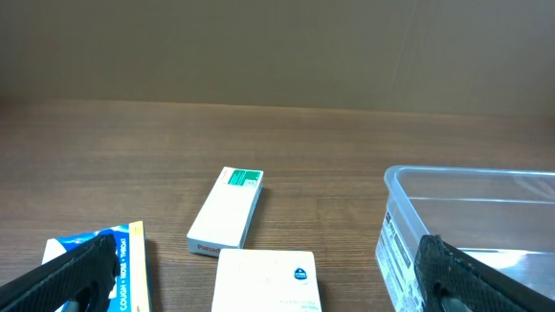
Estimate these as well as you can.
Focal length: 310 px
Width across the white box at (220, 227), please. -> 53 mm
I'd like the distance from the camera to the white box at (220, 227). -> 301 mm
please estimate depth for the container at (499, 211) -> 297 mm
